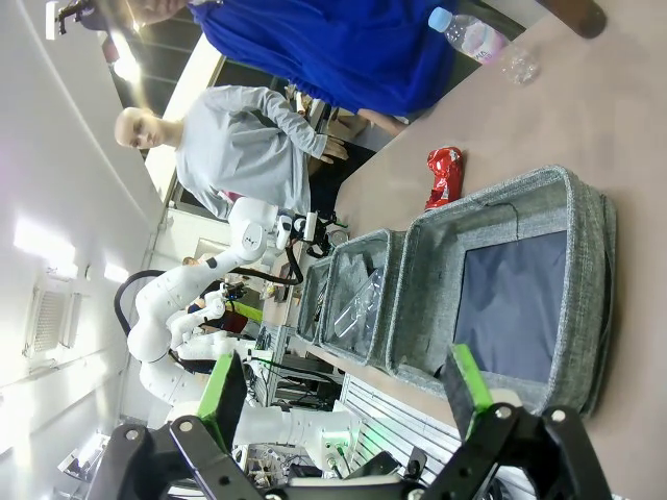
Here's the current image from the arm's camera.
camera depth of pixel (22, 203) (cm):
183.8
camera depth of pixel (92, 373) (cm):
336.0
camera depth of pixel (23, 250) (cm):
192.4
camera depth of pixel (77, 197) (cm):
265.5
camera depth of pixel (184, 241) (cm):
523.9
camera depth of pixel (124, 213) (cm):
391.1
